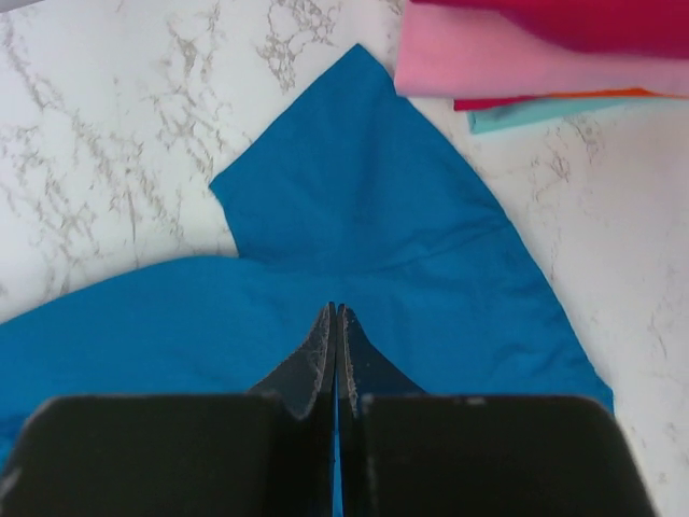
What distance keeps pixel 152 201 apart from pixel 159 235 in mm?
29

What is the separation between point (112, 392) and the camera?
0.35 meters

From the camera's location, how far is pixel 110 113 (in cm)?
36.4

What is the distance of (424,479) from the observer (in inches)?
1.18

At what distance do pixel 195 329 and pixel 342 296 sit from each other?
123 millimetres

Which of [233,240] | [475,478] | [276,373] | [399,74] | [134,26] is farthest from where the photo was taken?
[134,26]

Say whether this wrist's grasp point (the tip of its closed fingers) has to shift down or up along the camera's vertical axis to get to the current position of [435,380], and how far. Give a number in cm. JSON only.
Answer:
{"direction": "down", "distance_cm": 6.7}

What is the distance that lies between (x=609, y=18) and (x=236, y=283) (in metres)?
0.29

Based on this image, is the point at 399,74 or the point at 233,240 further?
the point at 233,240

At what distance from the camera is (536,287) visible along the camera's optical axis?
29.4 centimetres

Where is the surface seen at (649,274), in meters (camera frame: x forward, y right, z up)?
(0.287, 0.212, -0.010)

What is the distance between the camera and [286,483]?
45 millimetres

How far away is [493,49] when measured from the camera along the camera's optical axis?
9.59 inches

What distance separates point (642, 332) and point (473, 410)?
322mm

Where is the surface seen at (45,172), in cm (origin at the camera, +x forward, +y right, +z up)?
(37.1, -26.5, 7.7)

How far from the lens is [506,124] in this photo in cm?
30.4

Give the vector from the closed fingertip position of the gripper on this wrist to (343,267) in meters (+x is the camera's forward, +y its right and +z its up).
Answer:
(0.170, 0.003, 0.015)

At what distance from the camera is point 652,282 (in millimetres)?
287

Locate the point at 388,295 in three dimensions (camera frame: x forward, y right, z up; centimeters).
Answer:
(31.2, 3.4, -2.7)

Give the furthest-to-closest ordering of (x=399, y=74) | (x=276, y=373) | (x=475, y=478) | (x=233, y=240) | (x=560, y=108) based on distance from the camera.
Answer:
(x=233, y=240)
(x=560, y=108)
(x=399, y=74)
(x=276, y=373)
(x=475, y=478)

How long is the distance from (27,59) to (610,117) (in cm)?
49.4

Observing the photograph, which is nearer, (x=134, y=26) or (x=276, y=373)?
(x=276, y=373)

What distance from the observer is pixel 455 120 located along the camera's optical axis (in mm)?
315

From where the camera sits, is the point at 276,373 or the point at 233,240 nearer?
the point at 276,373

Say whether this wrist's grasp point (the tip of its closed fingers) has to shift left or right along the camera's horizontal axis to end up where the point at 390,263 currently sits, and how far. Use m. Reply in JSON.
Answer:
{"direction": "right", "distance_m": 0.037}

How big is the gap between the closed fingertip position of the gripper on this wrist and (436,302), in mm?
172
